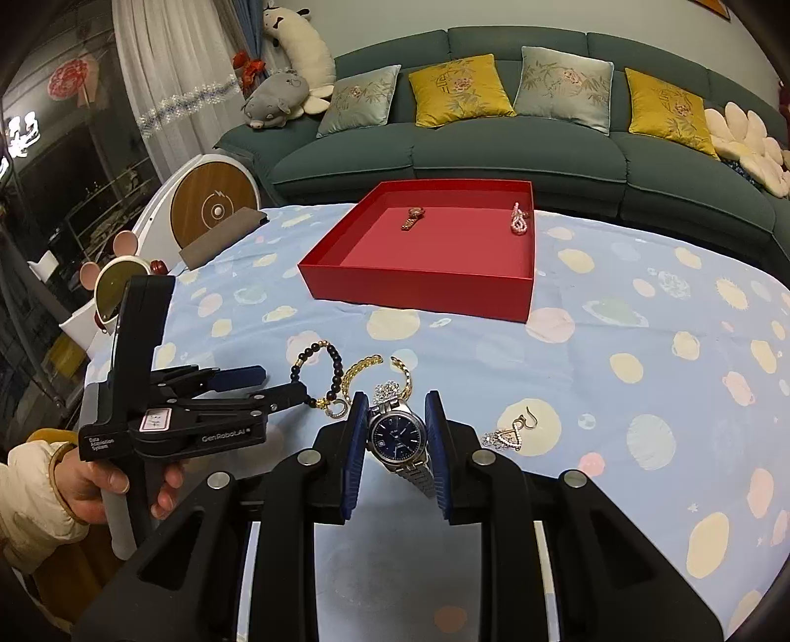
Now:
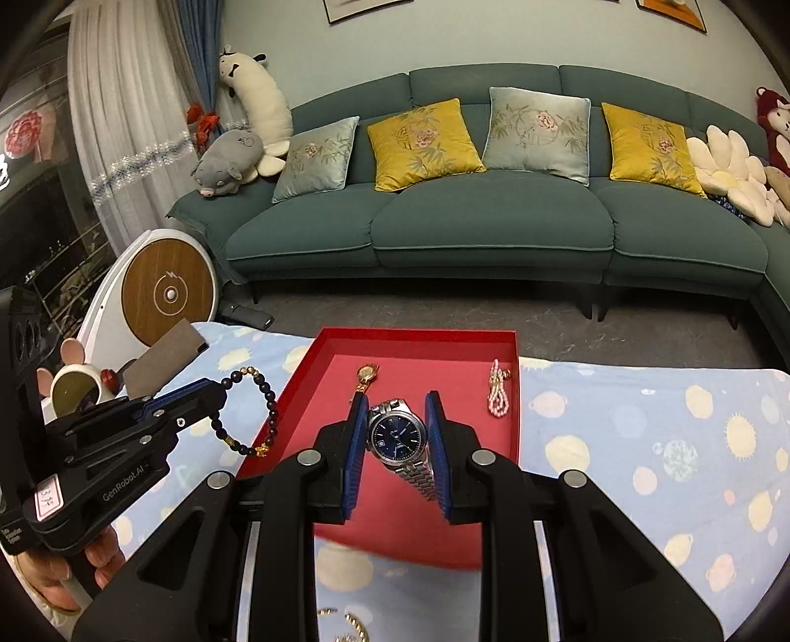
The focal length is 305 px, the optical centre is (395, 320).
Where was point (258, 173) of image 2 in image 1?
[304, 111]
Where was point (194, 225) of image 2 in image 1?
[242, 153]
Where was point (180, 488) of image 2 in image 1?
[237, 305]
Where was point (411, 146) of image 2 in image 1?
[449, 91]
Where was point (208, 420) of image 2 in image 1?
[270, 258]
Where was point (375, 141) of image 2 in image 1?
[416, 86]
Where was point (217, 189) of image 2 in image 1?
[266, 122]
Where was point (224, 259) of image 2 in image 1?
[270, 183]
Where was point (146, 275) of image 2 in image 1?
[195, 193]
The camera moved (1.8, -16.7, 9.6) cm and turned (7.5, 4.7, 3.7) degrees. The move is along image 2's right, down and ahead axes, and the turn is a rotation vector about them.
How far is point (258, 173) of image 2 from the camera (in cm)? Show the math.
In image 1: (304, 111)
Lens distortion: too large to triangulate
Depth by eye ≈ 126.2 cm
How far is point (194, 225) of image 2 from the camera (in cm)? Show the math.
In image 1: (242, 153)
Lens distortion: too large to triangulate
Depth by eye ≈ 108.2 cm
